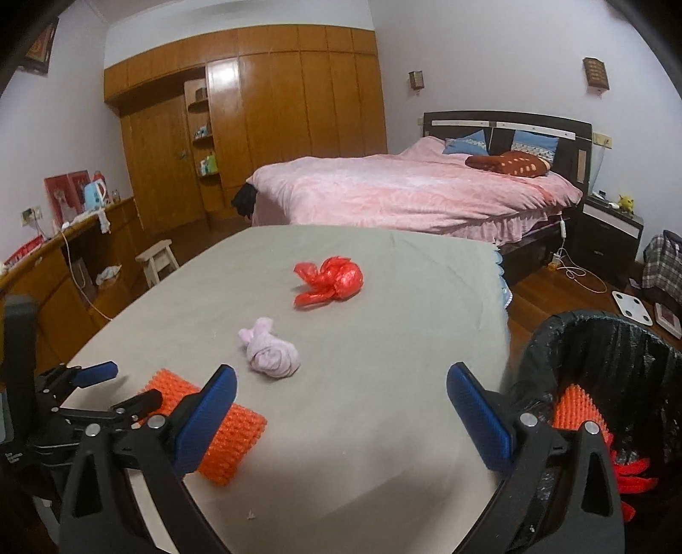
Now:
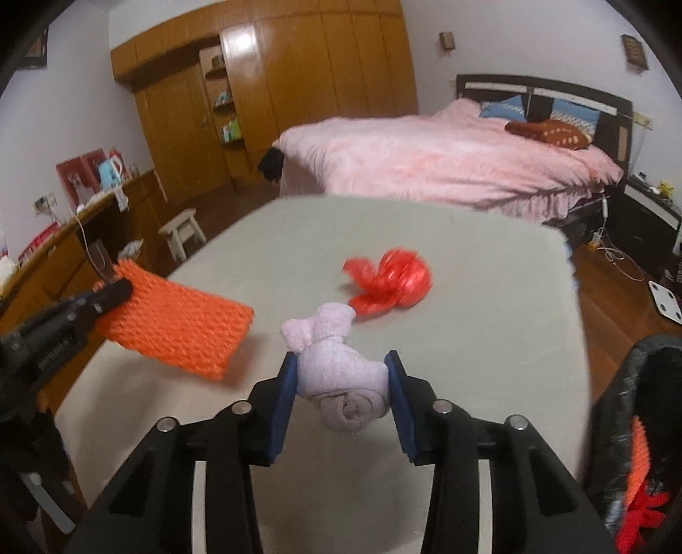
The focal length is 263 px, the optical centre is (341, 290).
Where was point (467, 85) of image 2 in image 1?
[433, 123]
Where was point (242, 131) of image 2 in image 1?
[218, 166]
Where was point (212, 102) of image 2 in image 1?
[193, 135]
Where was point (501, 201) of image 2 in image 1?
[451, 228]
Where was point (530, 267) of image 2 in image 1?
[455, 269]
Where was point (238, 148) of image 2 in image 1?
[214, 183]
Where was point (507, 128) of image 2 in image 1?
[468, 162]
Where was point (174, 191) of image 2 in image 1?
[150, 221]
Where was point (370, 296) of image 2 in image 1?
[314, 291]
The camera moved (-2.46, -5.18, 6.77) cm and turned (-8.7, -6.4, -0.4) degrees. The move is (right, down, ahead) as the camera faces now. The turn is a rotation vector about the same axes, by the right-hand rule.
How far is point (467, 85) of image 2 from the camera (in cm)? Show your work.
Match in image 1: (433, 123)
Lens distortion: too large to triangulate
Depth ≈ 188.2 cm
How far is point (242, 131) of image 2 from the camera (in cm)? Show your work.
Match in image 1: (218, 166)
Lens distortion: too large to triangulate
Depth ≈ 242.4 cm
